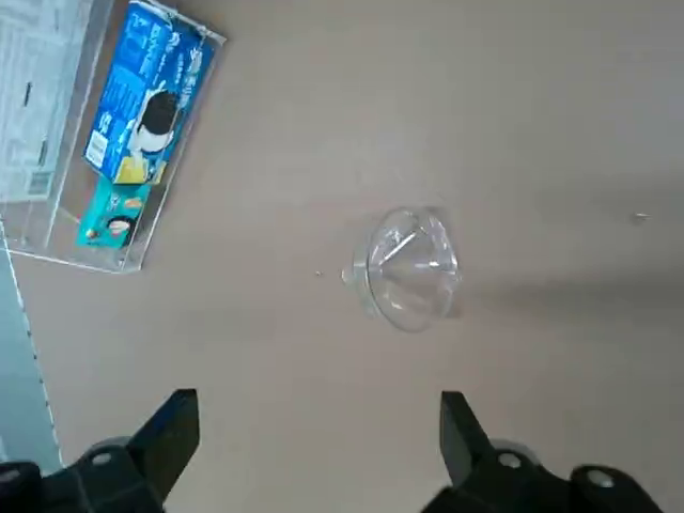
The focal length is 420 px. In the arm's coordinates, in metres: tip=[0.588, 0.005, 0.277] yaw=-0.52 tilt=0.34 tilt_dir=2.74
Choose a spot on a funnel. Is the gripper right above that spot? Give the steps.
Funnel: at (404, 277)
Spot straight below the gripper: (432, 268)
Error right in the picture ≈ -0.029 m
Error up in the picture ≈ -0.011 m
Picture right, in the arm's axes = (cos(yaw), sin(yaw)) = (cos(-0.52), sin(-0.52)) = (0.868, -0.497)
Picture up, in the arm's axes = (-sin(yaw), cos(yaw)) = (0.497, 0.868)
Move = error right × picture right + error up × picture up = -0.029 × (0.868, -0.497) + (-0.011) × (0.497, 0.868) = (-0.031, 0.005) m
Goal = tip + move = (0.588, 0.005) + (-0.031, 0.005) = (0.557, 0.010) m
Length of the move = √((-0.031)² + 0.005²) = 0.031 m
Lined up (within 0.02 m)? 0.031 ≥ 0.02, so no
